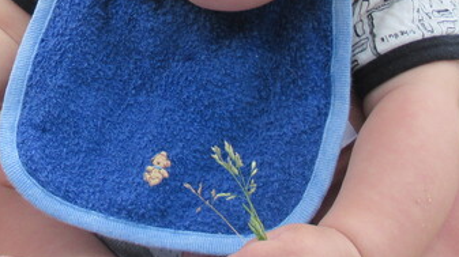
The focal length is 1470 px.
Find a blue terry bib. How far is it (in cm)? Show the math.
Pixel: (170, 95)
Edges: (11, 75), (346, 116)
Size in the image = √((346 − 11)² + (116 − 75)²) = 337 px
True size ≈ 19.2 cm
Distance from the camera = focal length × true size / size in the image = 1470 × 19.2 / 337 = 83.8 cm
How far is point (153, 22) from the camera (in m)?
0.859
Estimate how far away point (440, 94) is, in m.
0.764
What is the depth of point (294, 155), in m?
0.818
